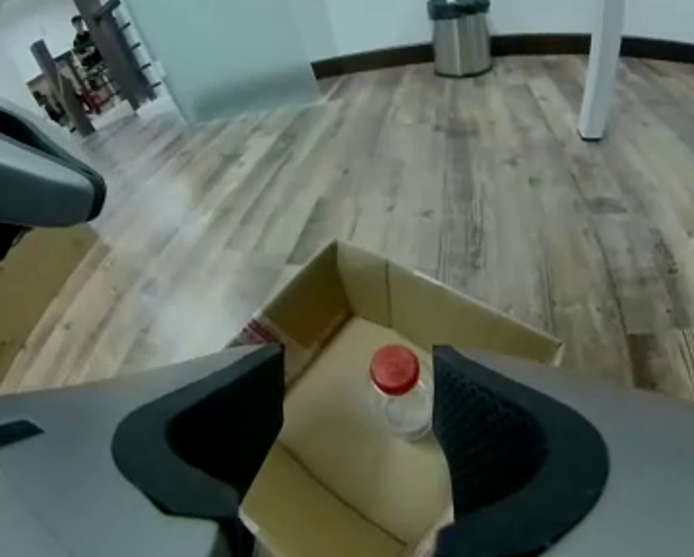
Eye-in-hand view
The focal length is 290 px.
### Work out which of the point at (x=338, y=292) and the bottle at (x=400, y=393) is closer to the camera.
the bottle at (x=400, y=393)

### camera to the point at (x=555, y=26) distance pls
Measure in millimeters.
762 millimeters

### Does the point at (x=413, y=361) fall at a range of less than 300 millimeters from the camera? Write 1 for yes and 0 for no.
1

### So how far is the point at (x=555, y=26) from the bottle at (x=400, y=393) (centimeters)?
148.6 centimeters

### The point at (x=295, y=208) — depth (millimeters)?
701 millimeters

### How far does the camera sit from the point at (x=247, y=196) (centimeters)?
79.3 centimeters

